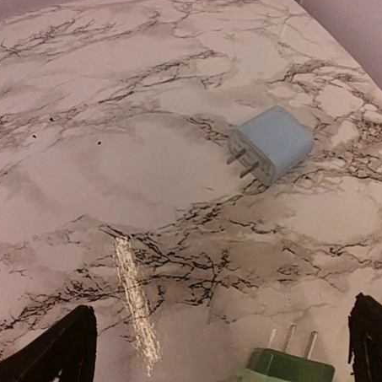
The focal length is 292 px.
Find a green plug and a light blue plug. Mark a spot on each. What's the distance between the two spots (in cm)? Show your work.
Green plug: pixel (292, 369), depth ≈ 11.2 cm
Light blue plug: pixel (273, 142), depth ≈ 18.2 cm
Difference across the image ≈ 11.1 cm
Depth difference = 18.2 - 11.2 = 7.0 cm
Total distance = √(difference across the image² + depth difference²) = √(11.1² + 7.0²) = 13.1 cm
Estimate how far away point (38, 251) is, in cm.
15.0
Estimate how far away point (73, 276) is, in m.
0.147
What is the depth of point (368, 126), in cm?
24.6
